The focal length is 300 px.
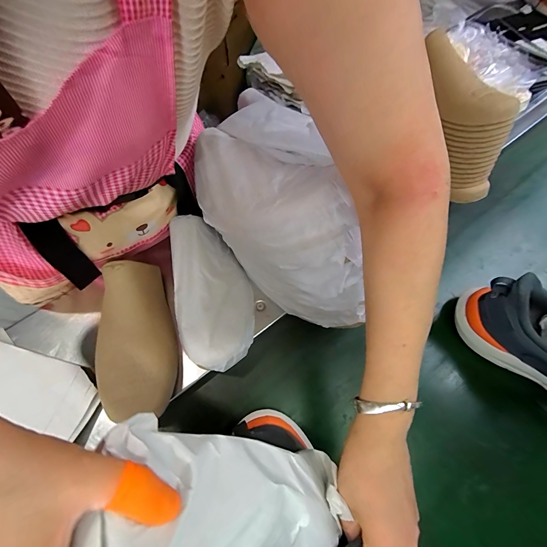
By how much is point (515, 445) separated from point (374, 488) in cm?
31.9

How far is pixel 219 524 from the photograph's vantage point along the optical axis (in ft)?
0.60

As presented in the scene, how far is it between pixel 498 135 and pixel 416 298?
35.0 cm

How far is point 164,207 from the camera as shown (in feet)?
1.28

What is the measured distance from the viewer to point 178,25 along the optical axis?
0.16 meters

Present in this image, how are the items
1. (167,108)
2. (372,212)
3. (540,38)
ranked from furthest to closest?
(540,38)
(372,212)
(167,108)

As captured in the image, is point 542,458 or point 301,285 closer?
point 301,285

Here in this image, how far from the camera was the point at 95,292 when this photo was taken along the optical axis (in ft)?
1.61

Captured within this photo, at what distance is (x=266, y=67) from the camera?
2.369ft

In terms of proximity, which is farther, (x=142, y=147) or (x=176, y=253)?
(x=176, y=253)

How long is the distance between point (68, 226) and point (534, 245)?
0.74m

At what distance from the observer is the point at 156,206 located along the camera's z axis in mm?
379

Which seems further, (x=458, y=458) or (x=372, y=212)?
(x=458, y=458)

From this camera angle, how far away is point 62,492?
146 millimetres

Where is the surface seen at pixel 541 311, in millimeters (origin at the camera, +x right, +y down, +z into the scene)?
(373, 53, 414)

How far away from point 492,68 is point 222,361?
74.0cm

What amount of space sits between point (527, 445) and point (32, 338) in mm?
720

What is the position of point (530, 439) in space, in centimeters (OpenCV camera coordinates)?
(35.8, 23.2, 41.3)

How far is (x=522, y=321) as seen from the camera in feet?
1.21

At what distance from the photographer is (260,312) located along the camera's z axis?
456 mm

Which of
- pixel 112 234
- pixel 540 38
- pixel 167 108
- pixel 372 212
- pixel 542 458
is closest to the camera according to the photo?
pixel 167 108

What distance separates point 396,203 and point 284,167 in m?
0.15

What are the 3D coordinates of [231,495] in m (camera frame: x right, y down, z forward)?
(-0.028, 0.150, 0.200)
